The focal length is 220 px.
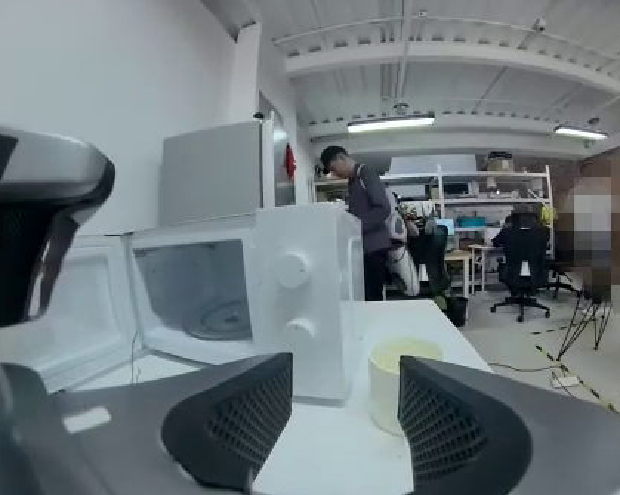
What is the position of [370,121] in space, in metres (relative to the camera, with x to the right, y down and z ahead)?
(0.751, -1.656, 2.619)

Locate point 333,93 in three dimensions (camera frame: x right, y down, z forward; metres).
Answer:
(0.259, -2.045, 2.619)

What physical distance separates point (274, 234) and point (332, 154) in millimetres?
1389

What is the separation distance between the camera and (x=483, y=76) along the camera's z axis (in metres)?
1.800

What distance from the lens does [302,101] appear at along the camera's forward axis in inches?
110.24

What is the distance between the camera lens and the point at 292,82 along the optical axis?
224.3cm

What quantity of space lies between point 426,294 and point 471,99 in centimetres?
283.0

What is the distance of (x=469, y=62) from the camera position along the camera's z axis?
1.466m

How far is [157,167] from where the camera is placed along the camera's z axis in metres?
0.990

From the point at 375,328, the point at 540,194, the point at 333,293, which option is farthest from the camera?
the point at 540,194

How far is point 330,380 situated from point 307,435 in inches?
2.65

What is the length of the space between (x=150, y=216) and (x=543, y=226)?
10.280 ft

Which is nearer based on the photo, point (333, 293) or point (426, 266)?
point (333, 293)

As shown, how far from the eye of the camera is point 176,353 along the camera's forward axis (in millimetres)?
365

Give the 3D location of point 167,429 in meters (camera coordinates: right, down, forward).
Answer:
(-0.040, 0.048, 0.046)

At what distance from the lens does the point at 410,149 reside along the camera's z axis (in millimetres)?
3414

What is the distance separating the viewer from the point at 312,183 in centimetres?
340.7

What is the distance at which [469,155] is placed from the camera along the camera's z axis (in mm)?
3325

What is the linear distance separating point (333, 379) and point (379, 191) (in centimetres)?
121.8

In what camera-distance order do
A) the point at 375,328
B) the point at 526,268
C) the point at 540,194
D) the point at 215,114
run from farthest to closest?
the point at 540,194 → the point at 526,268 → the point at 215,114 → the point at 375,328

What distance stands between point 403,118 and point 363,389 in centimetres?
307.9

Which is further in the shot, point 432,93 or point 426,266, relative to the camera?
point 432,93

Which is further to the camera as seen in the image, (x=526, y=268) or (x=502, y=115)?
(x=502, y=115)
